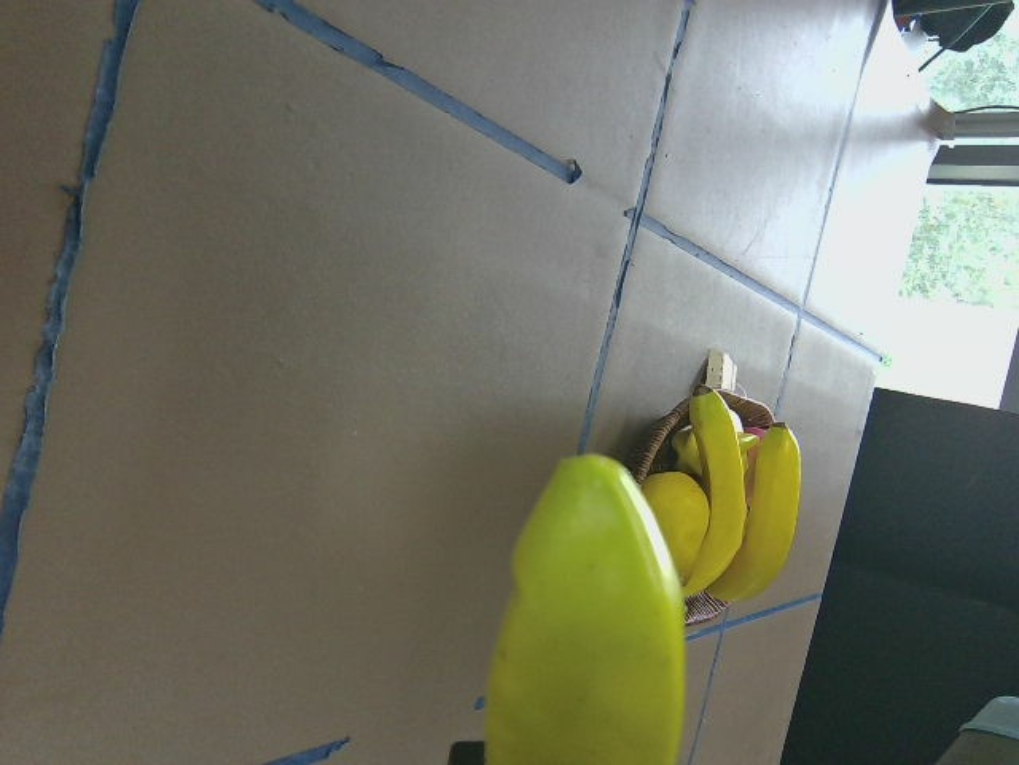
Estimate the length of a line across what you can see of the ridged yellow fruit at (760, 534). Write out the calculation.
Actual size ≈ 15.7 cm
Endpoints: (738, 599), (795, 439)
Size in pixels = √((795 - 738)² + (599 - 439)²) = 170 px
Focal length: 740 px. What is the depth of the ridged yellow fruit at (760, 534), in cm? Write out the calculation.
Distance from the camera = focal length × actual size / size in pixels = 740 × 15.7 / 170 = 68.3 cm
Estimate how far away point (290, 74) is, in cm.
35.0
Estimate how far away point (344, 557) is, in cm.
43.4
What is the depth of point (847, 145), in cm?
90.8
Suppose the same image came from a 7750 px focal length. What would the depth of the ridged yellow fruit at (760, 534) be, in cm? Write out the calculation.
Distance from the camera = focal length × actual size / size in pixels = 7750 × 15.7 / 170 = 715.7 cm
